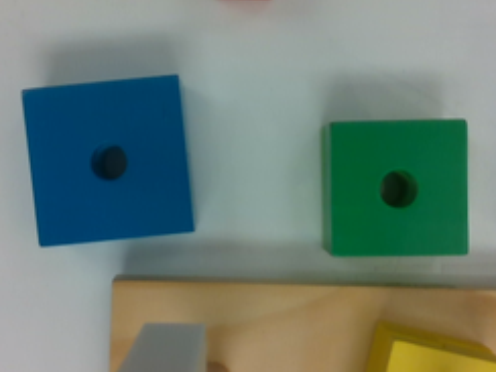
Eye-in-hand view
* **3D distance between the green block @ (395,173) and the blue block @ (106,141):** 13 cm
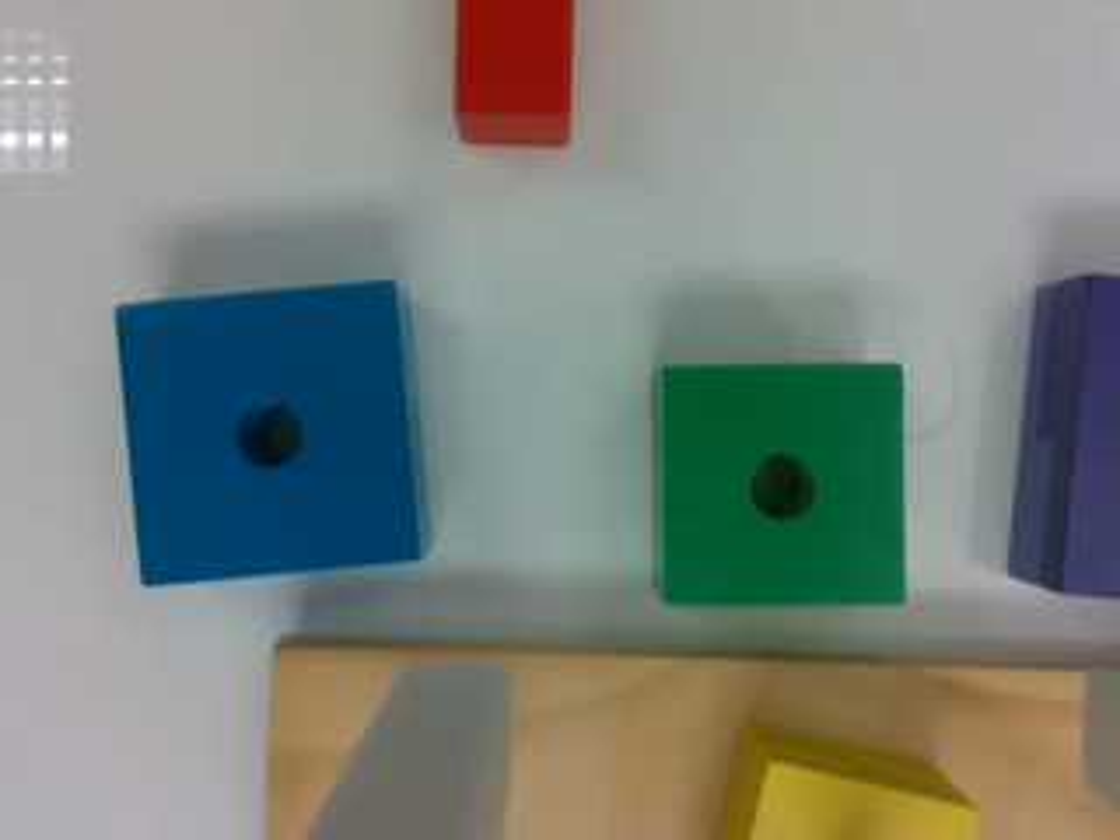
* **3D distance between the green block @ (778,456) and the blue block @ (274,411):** 13 cm
